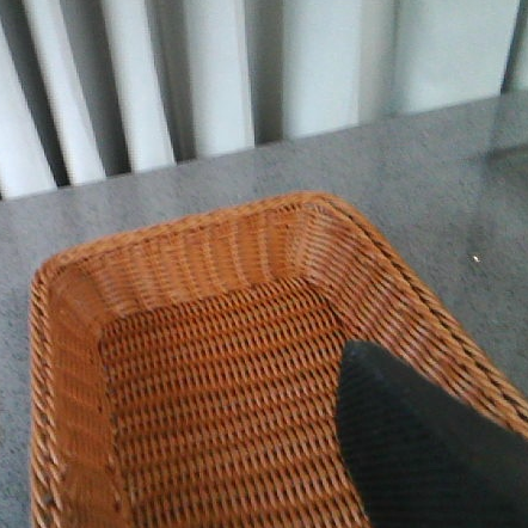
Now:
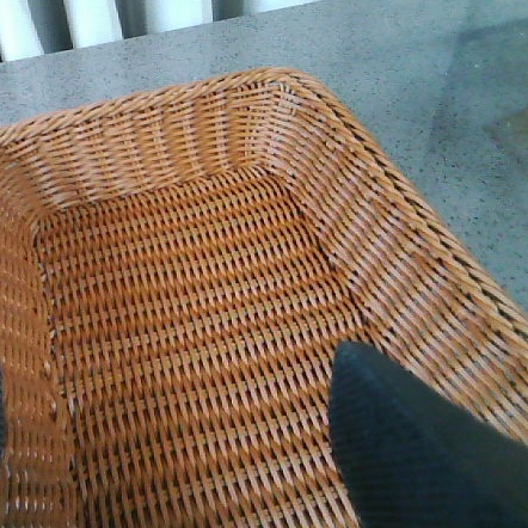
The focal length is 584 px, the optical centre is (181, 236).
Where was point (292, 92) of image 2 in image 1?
[325, 213]
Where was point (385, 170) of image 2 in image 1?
[411, 284]
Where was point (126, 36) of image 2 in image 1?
[177, 160]
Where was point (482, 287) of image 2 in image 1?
[502, 392]
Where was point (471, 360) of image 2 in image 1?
hidden
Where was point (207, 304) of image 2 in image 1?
[254, 404]
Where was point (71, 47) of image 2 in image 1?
[129, 171]
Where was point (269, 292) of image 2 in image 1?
[311, 393]
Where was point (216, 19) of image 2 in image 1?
[258, 144]
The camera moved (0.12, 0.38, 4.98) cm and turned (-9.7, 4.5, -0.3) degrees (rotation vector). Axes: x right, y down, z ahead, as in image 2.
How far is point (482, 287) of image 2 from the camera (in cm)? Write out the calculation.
Same point in image 1: (502, 392)
Lens distortion: small
With the camera's turn undone = (502, 392) rotated by (9.7, -4.5, 0.3) degrees = (436, 287)
Shift in x = 436 − 482 = -46 px
Pixels from centre = 436 − 181 = 255 px
Depth = (focal length × move right − pixels from centre × move ahead) / shift = (584 × 0.12 − 255 × 4.98) / (-46) = (70.08 − 1269.9) / (-46) = -1199.82 / (-46) = 26.1 cm
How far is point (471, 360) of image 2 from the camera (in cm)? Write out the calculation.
Same point in image 1: hidden, so can't triangulate
Estimated depth ≈ 27.0 cm
